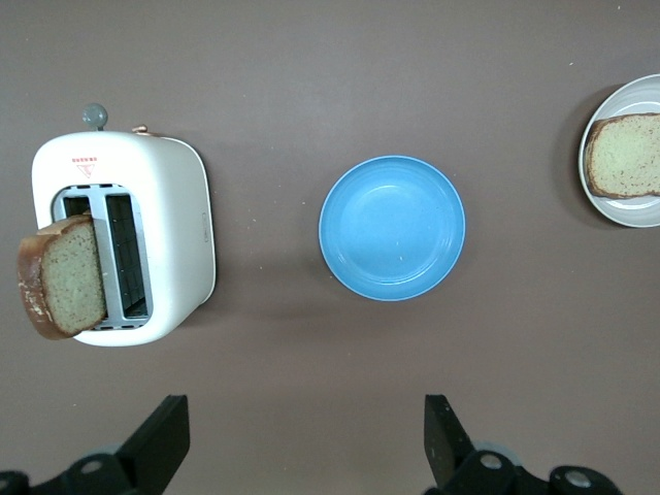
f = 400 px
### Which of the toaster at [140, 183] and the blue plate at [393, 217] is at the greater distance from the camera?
blue plate

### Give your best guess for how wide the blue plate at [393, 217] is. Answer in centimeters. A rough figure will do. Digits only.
20

